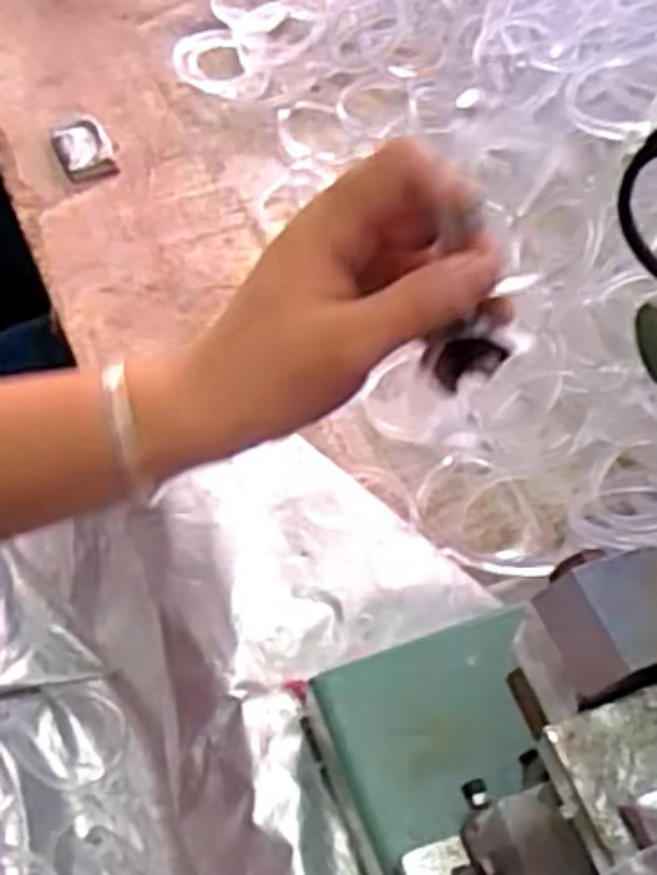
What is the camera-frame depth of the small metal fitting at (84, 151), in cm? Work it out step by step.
Opposite edges: (71, 120), (96, 180)
Actual size across the line of sight ≈ 3.9 cm
Size in the image = √((96 − 71)² + (180 − 120)²) = 65 px
Focal length ≈ 1050 px
Distance = focal length × actual size ÷ size in the image = 1050 × 3.9 ÷ 65 = 63.0 cm
